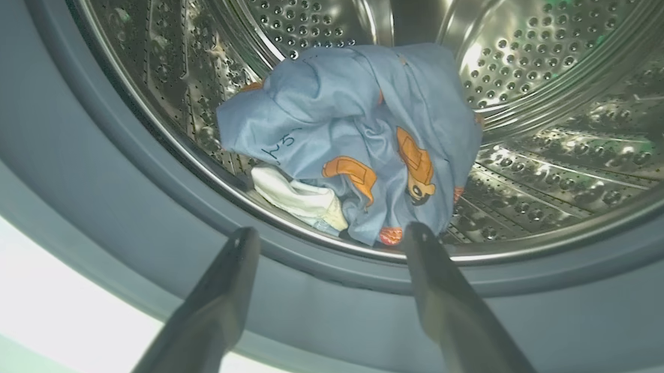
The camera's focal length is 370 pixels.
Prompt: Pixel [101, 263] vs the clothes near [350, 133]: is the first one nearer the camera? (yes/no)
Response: Yes.

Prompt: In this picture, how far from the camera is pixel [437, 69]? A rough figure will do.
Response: 21 cm.

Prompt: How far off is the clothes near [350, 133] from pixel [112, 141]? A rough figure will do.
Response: 11 cm.

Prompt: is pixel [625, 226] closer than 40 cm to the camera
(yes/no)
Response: Yes.

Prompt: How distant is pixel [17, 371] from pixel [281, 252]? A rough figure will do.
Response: 14 cm.

